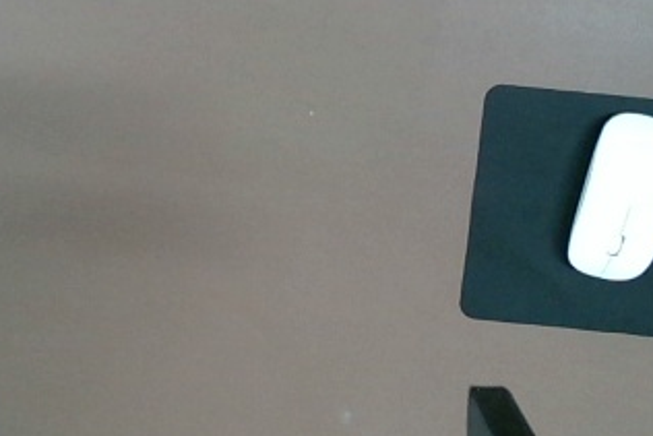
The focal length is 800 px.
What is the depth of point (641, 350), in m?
0.550
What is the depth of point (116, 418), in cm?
57.4
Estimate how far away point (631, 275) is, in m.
0.529
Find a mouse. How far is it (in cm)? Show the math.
Location: (635, 174)
Edges: (605, 278), (651, 117)
Span in pixels = sqrt((651 - 605)^2 + (278 - 117)^2) = 167 px
Actual span ≈ 11.1 cm
Depth = focal length * actual span / span in pixels = 800 * 11.1 / 167 = 53.2 cm
